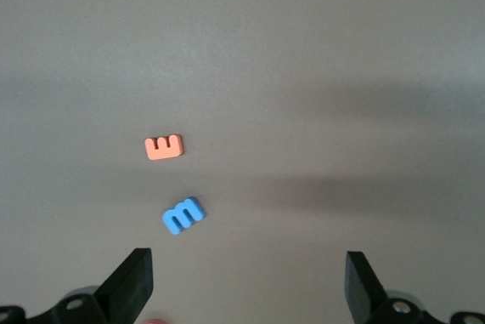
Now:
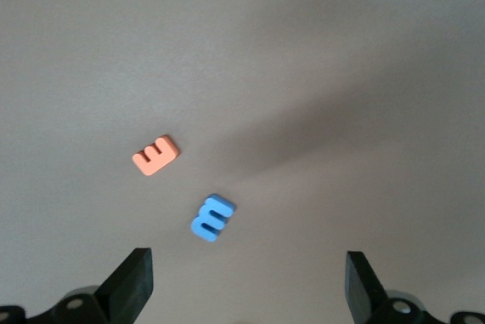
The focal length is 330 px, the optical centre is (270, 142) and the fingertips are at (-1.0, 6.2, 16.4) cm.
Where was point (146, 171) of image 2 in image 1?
[151, 155]
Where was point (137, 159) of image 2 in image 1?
[148, 143]
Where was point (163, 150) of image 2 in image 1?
[172, 146]
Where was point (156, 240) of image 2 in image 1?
[130, 213]
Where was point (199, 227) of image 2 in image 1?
[169, 218]
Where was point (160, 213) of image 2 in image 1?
[144, 192]
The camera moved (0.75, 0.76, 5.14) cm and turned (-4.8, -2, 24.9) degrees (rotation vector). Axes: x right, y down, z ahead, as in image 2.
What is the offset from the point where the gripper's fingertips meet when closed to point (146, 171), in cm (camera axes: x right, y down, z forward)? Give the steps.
In image 1: (151, 155)
Lens distortion: small
Corrected for the turn = (151, 155) rotated by (4.8, 2, -24.9) degrees = (175, 174)
Disparity in x = 175 - 146 = 29 px
Pixels from centre = 175 - 270 = -95 px
Depth = (focal length * move right - pixels from centre * move ahead) / disparity = (330 * 0.75 - (-95) * 5.14) / 29 = (247.5 - (-488.3)) / 29 = 735.8 / 29 = 25.4 cm
Right of the camera = (x - centre x) * depth / focal length = (146 - 270) * 25.4 / 330 = -9.5 cm
Down from the camera = (y - centre y) * depth / focal length = (171 - 142) * 25.4 / 330 = 2.2 cm
Offset = (right, down, depth) - fingertips = (-9.5, 2.2, 25.4) - (-1.0, 6.2, 16.4) = (-8.5, -4.0, 9.0) cm
Would closing now pinch that exact spot? no
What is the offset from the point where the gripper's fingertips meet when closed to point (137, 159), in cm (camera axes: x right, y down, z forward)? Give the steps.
In image 1: (148, 143)
Lens distortion: small
Corrected for the turn = (148, 143) rotated by (4.8, 2, -24.9) degrees = (167, 164)
Disparity in x = 167 - 137 = 30 px
Pixels from centre = 167 - 270 = -103 px
Depth = (focal length * move right - pixels from centre * move ahead) / disparity = (330 * 0.75 - (-103) * 5.14) / 30 = (247.5 - (-529.42)) / 30 = 776.92 / 30 = 25.9 cm
Right of the camera = (x - centre x) * depth / focal length = (137 - 270) * 25.9 / 330 = -10.4 cm
Down from the camera = (y - centre y) * depth / focal length = (159 - 142) * 25.9 / 330 = 1.3 cm
Offset = (right, down, depth) - fingertips = (-10.4, 1.3, 25.9) - (-1.0, 6.2, 16.4) = (-9.4, -4.9, 9.5) cm
Would closing now pinch that exact spot? no
